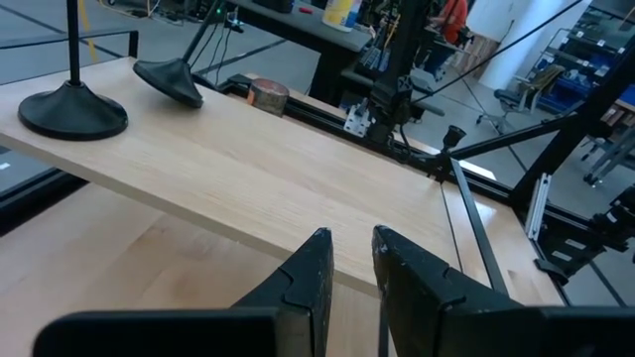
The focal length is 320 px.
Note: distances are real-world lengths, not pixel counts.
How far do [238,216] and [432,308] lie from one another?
0.18 meters

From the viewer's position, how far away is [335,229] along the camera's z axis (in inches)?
9.92

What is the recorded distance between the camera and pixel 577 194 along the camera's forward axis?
326.2cm

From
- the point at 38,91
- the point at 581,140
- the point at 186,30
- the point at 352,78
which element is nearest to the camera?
the point at 38,91

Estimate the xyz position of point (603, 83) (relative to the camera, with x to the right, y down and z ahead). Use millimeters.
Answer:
(543, -188, 608)

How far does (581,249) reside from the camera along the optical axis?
76.6 centimetres

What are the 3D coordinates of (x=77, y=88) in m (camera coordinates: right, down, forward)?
(-0.188, -0.072, 0.247)

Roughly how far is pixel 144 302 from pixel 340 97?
0.93 meters

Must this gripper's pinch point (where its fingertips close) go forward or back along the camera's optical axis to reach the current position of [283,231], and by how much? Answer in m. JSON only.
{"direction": "forward", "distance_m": 0.121}

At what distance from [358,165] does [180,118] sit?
0.19 metres

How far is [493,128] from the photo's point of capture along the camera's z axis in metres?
4.21

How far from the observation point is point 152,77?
0.972 ft

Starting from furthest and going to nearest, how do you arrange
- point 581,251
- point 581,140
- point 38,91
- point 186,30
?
point 186,30
point 581,251
point 581,140
point 38,91

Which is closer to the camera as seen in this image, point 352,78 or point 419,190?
point 419,190

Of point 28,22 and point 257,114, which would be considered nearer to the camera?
point 257,114

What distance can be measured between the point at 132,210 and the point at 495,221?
671 millimetres

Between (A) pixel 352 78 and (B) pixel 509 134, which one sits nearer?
(B) pixel 509 134

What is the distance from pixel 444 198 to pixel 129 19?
13.078 feet

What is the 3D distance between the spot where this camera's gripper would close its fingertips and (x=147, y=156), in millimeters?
203

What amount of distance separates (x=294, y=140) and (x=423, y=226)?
6.28 inches

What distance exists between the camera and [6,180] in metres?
0.35

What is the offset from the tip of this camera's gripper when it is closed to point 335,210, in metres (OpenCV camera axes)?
(0.003, 0.005, 0.162)

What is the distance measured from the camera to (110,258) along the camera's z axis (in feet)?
1.09

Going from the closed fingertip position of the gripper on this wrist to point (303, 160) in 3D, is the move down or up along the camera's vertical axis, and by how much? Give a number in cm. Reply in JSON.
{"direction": "up", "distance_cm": 4.1}

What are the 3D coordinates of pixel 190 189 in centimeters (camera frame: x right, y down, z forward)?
(-9.4, 0.6, 23.2)

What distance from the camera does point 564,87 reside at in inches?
165.50

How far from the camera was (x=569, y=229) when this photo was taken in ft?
2.47
